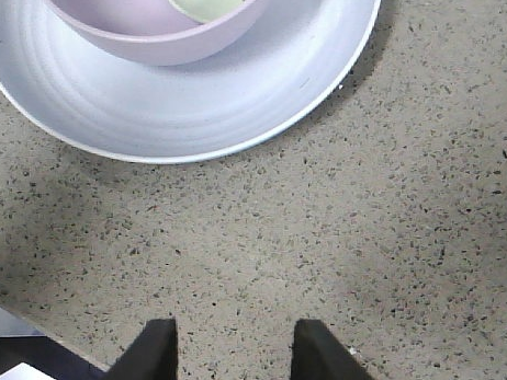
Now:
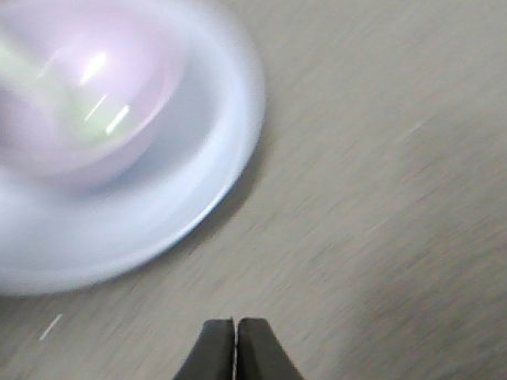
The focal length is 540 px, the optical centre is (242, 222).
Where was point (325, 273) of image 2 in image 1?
[451, 165]
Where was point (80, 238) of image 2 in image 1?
[195, 108]
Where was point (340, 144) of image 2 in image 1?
[489, 12]
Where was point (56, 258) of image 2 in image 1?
[171, 129]
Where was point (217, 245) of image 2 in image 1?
[336, 126]
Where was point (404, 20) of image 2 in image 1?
out of view
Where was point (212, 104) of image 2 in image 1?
out of view
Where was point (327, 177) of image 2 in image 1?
[468, 54]
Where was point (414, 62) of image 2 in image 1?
out of view
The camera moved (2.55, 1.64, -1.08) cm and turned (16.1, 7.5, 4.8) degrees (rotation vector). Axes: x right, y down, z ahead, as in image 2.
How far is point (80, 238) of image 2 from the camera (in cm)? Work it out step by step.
Match in image 1: (195, 108)
Lens distortion: small
Corrected for the turn = (195, 108) rotated by (-16.1, -7.5, -4.8) degrees = (121, 268)
Disparity in x = 121 - 80 = 41 px
Pixels from centre = 121 - 242 = -121 px
Depth = (focal length * move right - pixels from centre * move ahead) / disparity = (540 * 2.55 - (-121) * (-1.08)) / 41 = (1377 - 130.68) / 41 = 1246.32 / 41 = 30.4 cm
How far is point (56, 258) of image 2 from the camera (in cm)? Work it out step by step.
Match in image 1: (171, 129)
Lens distortion: small
Corrected for the turn = (171, 129) rotated by (-16.1, -7.5, -4.8) degrees = (96, 291)
Disparity in x = 96 - 56 = 40 px
Pixels from centre = 96 - 242 = -146 px
Depth = (focal length * move right - pixels from centre * move ahead) / disparity = (540 * 2.55 - (-146) * (-1.08)) / 40 = (1377 - 157.68) / 40 = 1219.32 / 40 = 30.5 cm
